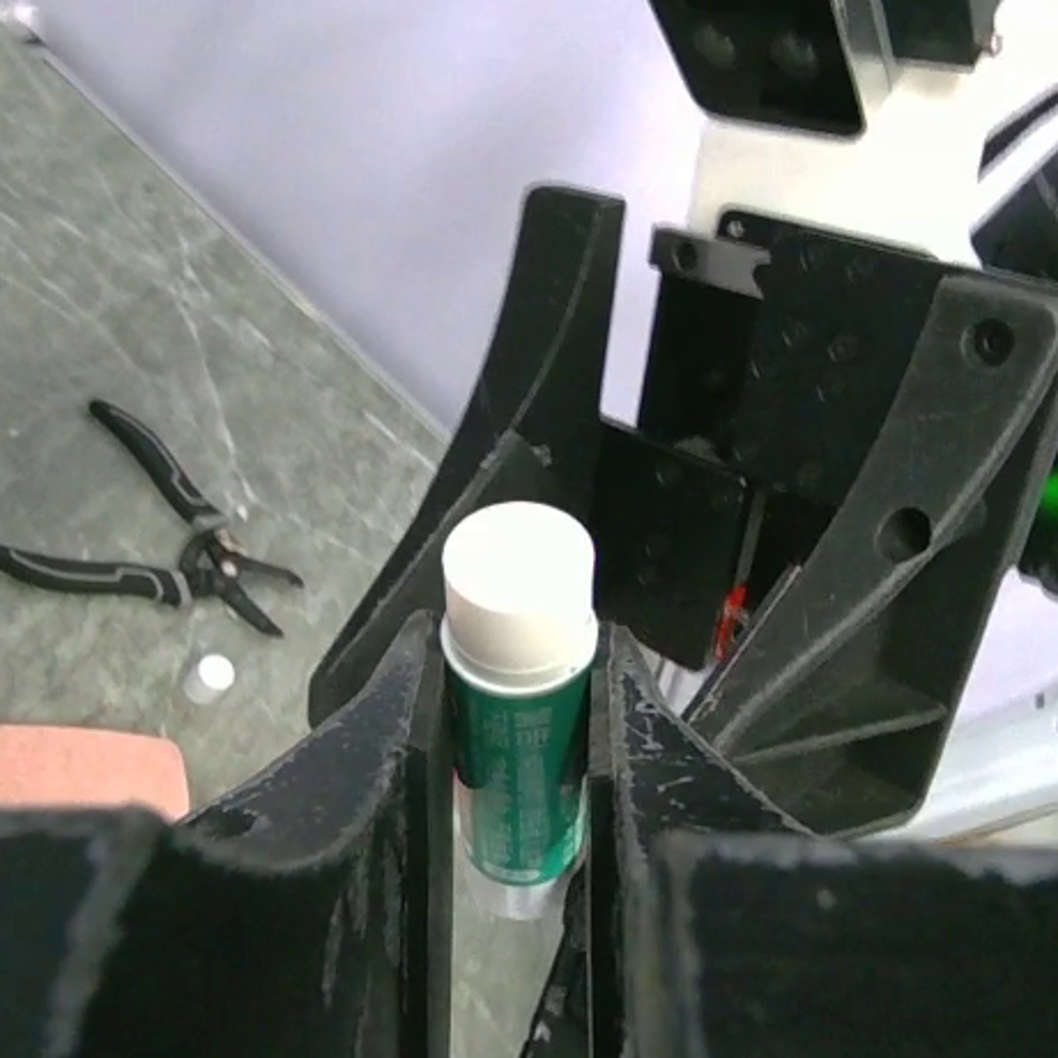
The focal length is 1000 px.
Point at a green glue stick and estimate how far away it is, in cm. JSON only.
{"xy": [520, 629], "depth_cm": 11.0}
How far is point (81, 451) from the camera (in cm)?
56.8
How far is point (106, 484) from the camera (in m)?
0.569
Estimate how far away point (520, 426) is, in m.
0.202
